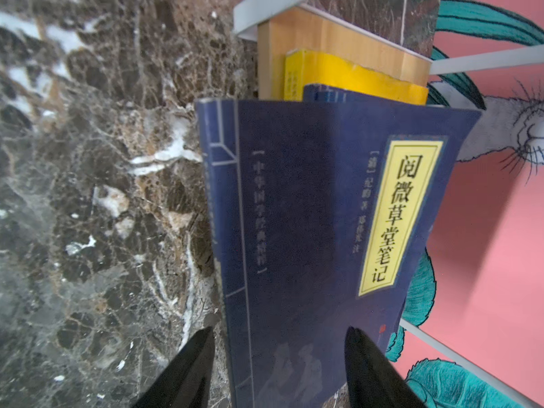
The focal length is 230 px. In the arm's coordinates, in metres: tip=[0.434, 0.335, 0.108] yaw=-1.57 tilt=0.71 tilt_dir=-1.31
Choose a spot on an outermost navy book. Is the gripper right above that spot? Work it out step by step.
Outermost navy book: pixel (327, 179)
Where the gripper would land: (254, 321)
Error right in the image ≈ 0.034 m
Error up in the image ≈ 0.059 m
Image right, in the arm's axes = (cos(yaw), sin(yaw)) = (cos(-1.57), sin(-1.57)) = (0.001, -1.000)
Image up, in the arm's axes = (-sin(yaw), cos(yaw)) = (1.000, 0.001)
Move = error right × image right + error up × image up = 0.034 × (0.001, -1.000) + 0.059 × (1.000, 0.001) = (0.059, -0.034) m
Goal = tip + move = (0.434, 0.335) + (0.059, -0.034) = (0.493, 0.301) m
Length of the move = √(0.059² + (-0.034)²) = 0.068 m
Lined up (within 0.02 m)? 0.068 ≥ 0.02, so no
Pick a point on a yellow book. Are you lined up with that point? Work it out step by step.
Yellow book: pixel (311, 67)
Where the gripper would land: (254, 321)
Error right in the image ≈ 0.050 m
Error up in the image ≈ 0.107 m
Image right, in the arm's axes = (cos(yaw), sin(yaw)) = (cos(-1.57), sin(-1.57)) = (0.001, -1.000)
Image up, in the arm's axes = (-sin(yaw), cos(yaw)) = (1.000, 0.001)
Move = error right × image right + error up × image up = 0.050 × (0.001, -1.000) + 0.107 × (1.000, 0.001) = (0.107, -0.050) m
Goal = tip + move = (0.434, 0.335) + (0.107, -0.050) = (0.541, 0.285) m
Length of the move = √(0.107² + (-0.050)²) = 0.118 m
Lined up (within 0.02 m)? 0.118 ≥ 0.02, so no
